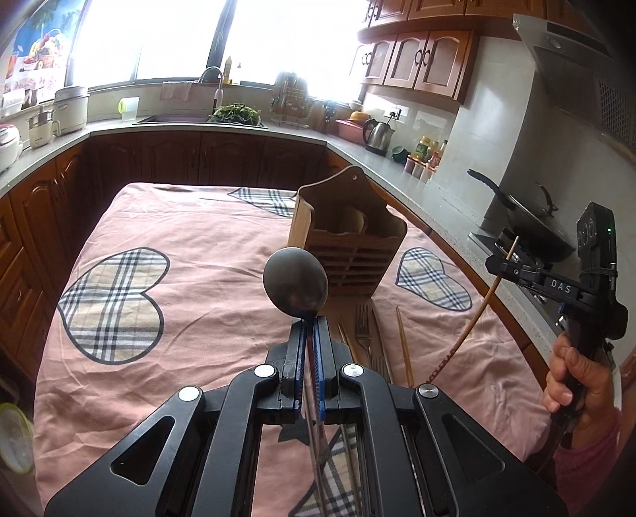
I want to know how far the metal spoon at pixel (295, 281) is from the camera.
4.7 inches
the camera and the pink cloth at pixel (191, 286) less than 7 inches apart? True or false?
false
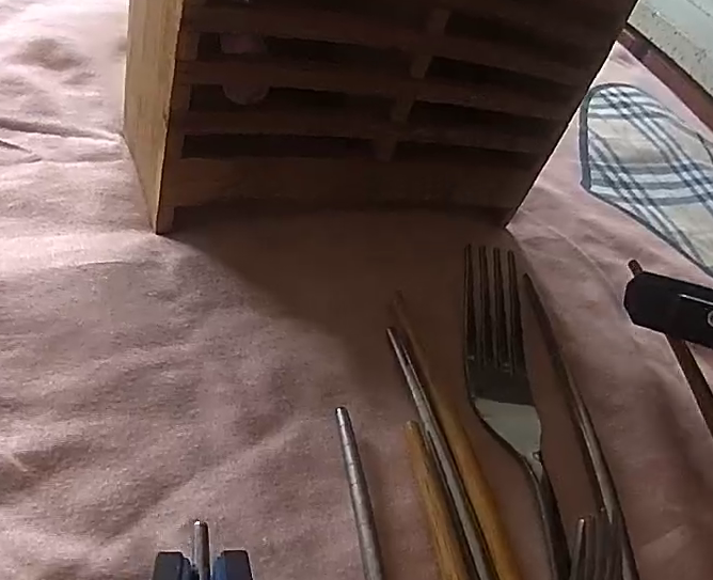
I want to know how far the slatted wooden utensil holder at pixel (375, 56) is from the camera.
6.9 inches
the camera and the surface at (504, 553) less than 10 inches apart? True or false?
true
